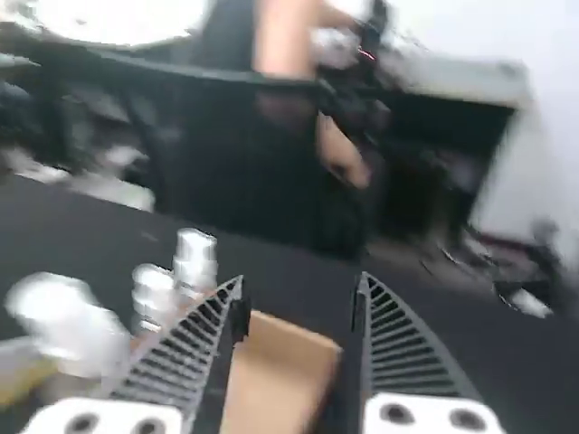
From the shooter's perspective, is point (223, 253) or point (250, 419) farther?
point (223, 253)

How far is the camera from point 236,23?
80.9 cm

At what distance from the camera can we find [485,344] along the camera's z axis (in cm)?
43.9

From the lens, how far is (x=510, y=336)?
44.9 centimetres

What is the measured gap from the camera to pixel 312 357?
0.385 meters

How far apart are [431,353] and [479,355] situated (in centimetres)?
38.7

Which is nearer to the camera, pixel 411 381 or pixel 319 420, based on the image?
pixel 411 381

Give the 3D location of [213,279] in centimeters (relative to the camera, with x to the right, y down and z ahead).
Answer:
(-10.4, 7.8, 51.0)

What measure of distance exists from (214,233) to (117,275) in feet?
0.453

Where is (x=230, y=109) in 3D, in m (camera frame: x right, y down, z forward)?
(-0.114, -0.186, 0.705)

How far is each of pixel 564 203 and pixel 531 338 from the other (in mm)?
1254

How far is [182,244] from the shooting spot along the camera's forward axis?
1.865 ft

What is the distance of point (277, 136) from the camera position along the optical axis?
71.3cm

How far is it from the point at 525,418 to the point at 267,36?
71.5cm

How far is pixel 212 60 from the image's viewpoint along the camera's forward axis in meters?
0.832

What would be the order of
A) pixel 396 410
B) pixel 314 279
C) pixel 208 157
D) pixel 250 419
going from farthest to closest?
1. pixel 208 157
2. pixel 314 279
3. pixel 250 419
4. pixel 396 410

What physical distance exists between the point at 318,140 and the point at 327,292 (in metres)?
0.309

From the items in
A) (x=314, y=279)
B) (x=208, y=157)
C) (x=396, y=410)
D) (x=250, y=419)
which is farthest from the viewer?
(x=208, y=157)

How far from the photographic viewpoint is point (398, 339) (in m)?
0.098

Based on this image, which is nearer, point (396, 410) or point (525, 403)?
point (396, 410)

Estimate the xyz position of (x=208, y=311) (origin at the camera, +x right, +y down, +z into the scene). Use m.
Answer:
(-0.024, 0.026, 0.111)

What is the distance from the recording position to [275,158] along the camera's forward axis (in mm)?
736

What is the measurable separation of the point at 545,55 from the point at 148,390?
62.15 inches
